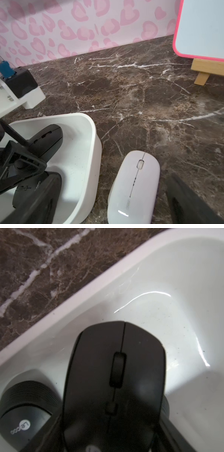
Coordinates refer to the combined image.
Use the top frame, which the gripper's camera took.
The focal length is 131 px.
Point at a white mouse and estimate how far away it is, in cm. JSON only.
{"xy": [135, 184], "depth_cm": 17.9}
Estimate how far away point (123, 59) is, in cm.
42.5
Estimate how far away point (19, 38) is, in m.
0.603
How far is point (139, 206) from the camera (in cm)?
16.7
